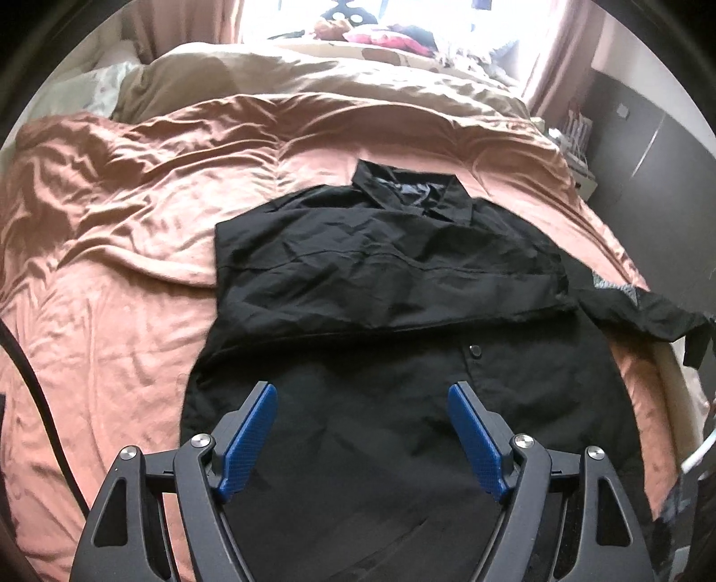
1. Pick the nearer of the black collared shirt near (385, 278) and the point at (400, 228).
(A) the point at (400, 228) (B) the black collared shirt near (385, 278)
(B) the black collared shirt near (385, 278)
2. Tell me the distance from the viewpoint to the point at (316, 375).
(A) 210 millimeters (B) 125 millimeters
(A) 210 millimeters
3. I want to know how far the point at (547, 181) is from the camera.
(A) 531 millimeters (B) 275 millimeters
(A) 531 millimeters
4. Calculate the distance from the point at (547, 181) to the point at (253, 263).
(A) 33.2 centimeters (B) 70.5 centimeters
(B) 70.5 centimeters
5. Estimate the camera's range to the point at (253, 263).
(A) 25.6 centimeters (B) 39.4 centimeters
(A) 25.6 centimeters
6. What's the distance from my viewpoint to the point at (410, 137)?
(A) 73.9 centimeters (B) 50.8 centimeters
(B) 50.8 centimeters
